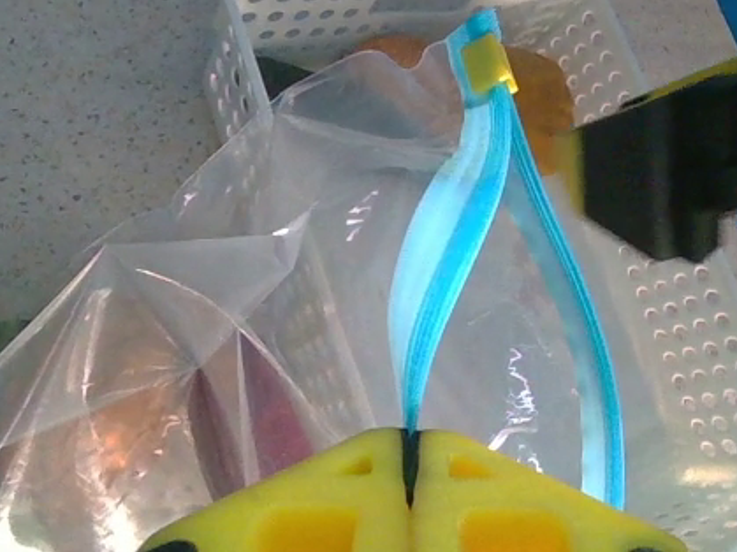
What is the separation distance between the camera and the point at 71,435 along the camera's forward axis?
0.283 meters

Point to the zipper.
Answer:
[445, 239]

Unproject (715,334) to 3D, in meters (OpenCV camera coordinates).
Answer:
(0.203, 0.034, 0.393)

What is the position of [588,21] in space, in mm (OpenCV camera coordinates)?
(144, -166, 429)

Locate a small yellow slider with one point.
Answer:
(486, 64)

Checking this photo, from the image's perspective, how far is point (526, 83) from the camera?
40.5 cm

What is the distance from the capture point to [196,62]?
0.372m

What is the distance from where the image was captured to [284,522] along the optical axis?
74 millimetres

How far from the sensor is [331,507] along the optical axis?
7.4 centimetres

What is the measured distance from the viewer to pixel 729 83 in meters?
0.211

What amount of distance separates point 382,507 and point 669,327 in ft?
1.290

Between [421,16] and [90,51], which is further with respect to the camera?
[421,16]

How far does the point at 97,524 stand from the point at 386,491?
0.788ft

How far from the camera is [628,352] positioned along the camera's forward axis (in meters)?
0.440

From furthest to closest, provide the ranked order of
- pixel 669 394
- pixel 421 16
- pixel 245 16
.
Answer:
pixel 669 394, pixel 421 16, pixel 245 16

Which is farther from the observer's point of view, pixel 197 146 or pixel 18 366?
pixel 197 146

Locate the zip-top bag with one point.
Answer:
(190, 363)

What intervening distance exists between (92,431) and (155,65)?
18.9cm

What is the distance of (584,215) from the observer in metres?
0.263

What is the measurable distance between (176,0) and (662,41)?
0.416 m
